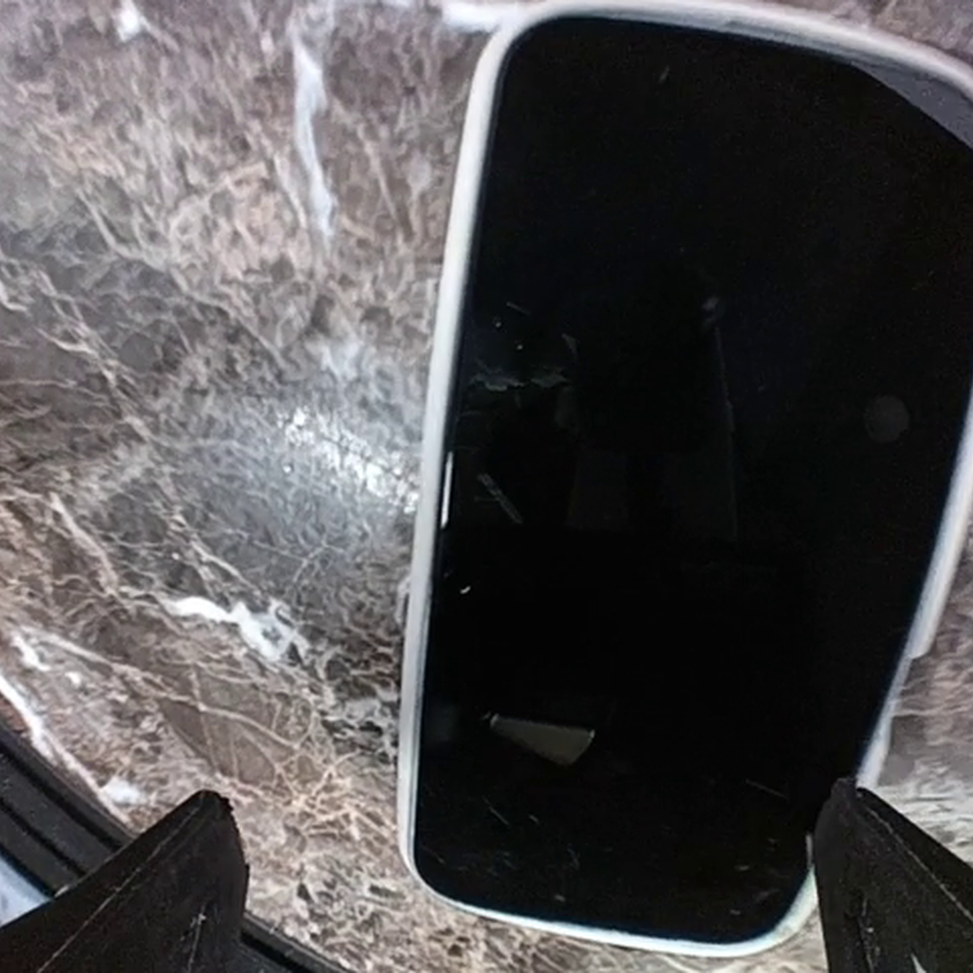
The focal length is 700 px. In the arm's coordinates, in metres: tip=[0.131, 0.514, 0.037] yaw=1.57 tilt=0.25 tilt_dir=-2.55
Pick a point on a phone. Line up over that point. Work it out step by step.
Phone: at (730, 262)
Where the gripper would land: (540, 798)
Gap right in the picture ~ 0.024 m
Gap up in the picture ~ 0.080 m
Picture right, in the arm's axes = (cos(yaw), sin(yaw)) = (cos(1.57), sin(1.57)) = (0.001, 1.000)
Picture up, in the arm's axes = (-sin(yaw), cos(yaw)) = (-1.000, 0.001)
Move = gap right * picture right + gap up * picture up = 0.024 * (0.001, 1.000) + 0.080 * (-1.000, 0.001) = (-0.080, 0.024) m
Target = tip + move = (0.131, 0.514) + (-0.080, 0.024) = (0.051, 0.538) m
Distance to move = sqrt((-0.080)**2 + 0.024**2) = 0.084 m
Lined up to begin with (within 0.02 m)? 0.084 >= 0.02, so no
